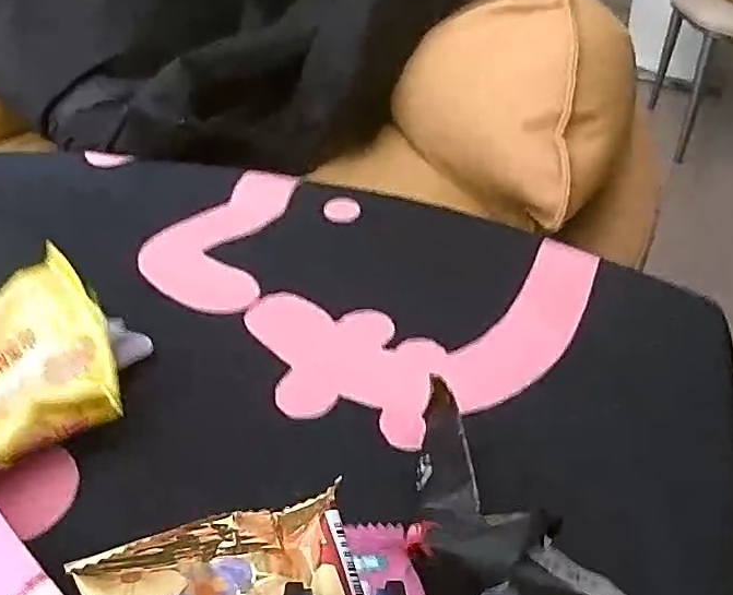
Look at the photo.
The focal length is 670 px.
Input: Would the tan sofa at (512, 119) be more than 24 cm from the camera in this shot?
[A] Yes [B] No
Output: A
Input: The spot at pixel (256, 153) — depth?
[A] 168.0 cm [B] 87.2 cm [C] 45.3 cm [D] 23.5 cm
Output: C
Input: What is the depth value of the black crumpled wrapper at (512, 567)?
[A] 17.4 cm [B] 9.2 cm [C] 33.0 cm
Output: A
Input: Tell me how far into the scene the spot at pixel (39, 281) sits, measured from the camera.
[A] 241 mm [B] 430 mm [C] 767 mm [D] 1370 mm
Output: A
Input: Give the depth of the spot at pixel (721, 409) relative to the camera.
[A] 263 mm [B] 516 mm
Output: A
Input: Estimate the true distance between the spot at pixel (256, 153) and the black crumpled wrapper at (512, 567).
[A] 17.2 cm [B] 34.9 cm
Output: B
